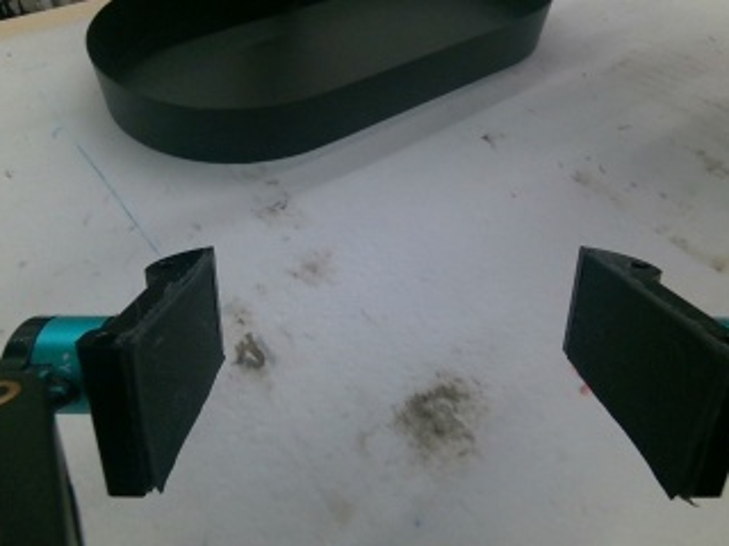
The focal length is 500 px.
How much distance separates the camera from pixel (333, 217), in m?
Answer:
Close to 0.219 meters.
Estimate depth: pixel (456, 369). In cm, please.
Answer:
Depth: 17.5 centimeters.
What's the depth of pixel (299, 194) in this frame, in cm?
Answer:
22.7 centimeters, roughly.
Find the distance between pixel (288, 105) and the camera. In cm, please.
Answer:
Close to 22.1 centimeters.
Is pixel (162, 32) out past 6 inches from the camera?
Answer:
yes
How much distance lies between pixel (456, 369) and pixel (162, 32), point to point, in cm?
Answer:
Roughly 26.3 centimeters.
